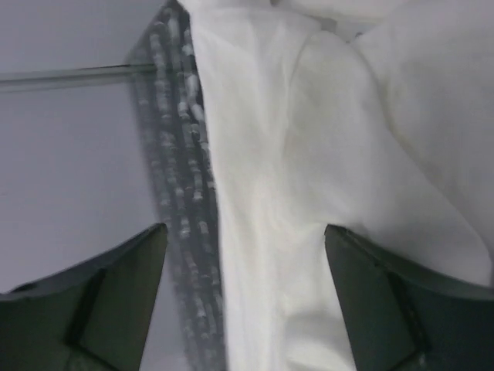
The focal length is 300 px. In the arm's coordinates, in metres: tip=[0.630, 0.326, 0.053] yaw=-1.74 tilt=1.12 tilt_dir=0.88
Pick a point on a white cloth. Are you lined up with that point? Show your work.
White cloth: pixel (366, 135)
Going straight down, the gripper lands at: (278, 218)
Gap right in the picture ≈ 0.040 m
Gap up in the picture ≈ 0.051 m
Picture right, in the arm's axes = (cos(yaw), sin(yaw)) = (cos(-1.74), sin(-1.74)) = (-0.168, -0.986)
Picture up, in the arm's axes = (-sin(yaw), cos(yaw)) = (0.986, -0.168)
Move = gap right × picture right + gap up × picture up = 0.040 × (-0.168, -0.986) + 0.051 × (0.986, -0.168) = (0.044, -0.048) m
Goal = tip + move = (0.630, 0.326) + (0.044, -0.048) = (0.674, 0.278) m
Distance to move = √(0.044² + (-0.048)²) = 0.065 m
Lined up (within 0.02 m)? 0.065 ≥ 0.02, so no
